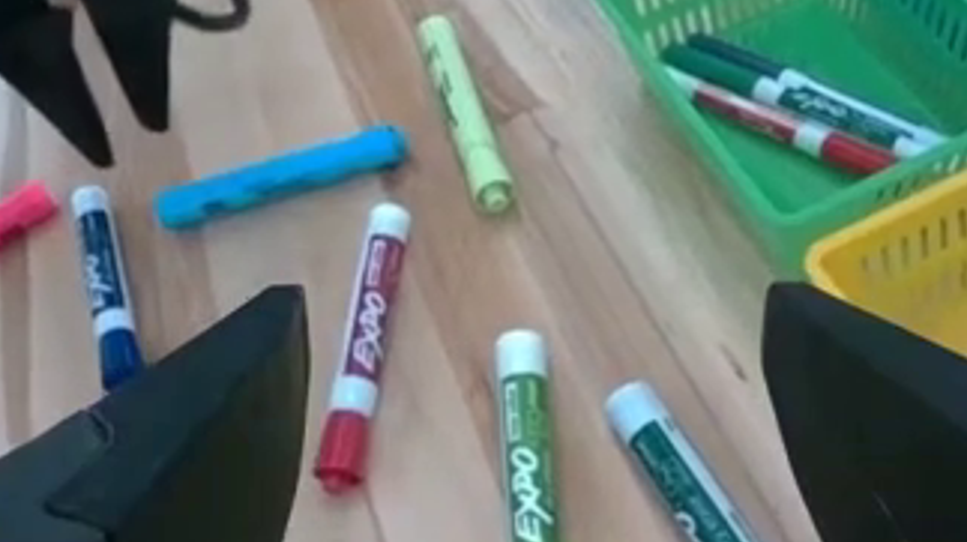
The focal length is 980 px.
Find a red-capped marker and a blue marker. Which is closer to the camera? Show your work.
Red-capped marker: pixel (384, 247), depth ≈ 40.1 cm
Blue marker: pixel (324, 163), depth ≈ 44.4 cm
Comparison: 40.1 < 44.4
Answer: red-capped marker
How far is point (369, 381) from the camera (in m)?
0.36
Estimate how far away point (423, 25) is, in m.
0.48
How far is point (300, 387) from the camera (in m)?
0.10
